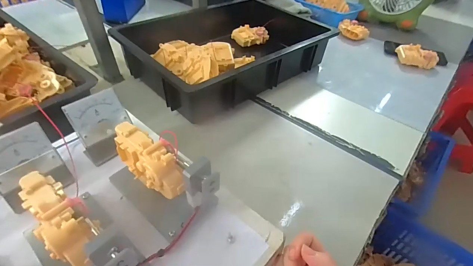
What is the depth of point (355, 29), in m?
0.853
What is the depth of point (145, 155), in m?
0.267
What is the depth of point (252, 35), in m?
0.756
